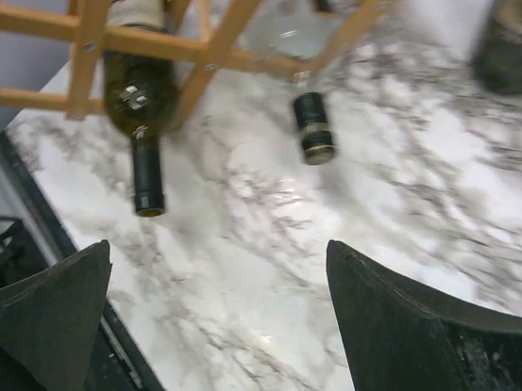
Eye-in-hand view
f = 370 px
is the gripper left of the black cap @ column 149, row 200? no
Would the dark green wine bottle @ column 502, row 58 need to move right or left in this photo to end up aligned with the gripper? left
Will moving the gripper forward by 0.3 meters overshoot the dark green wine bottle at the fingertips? yes
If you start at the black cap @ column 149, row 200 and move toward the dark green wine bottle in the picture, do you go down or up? up
